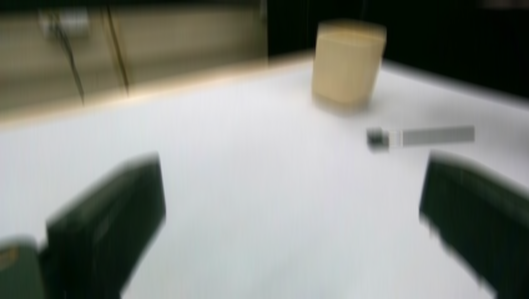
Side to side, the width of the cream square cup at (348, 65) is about 9.7 centimetres.
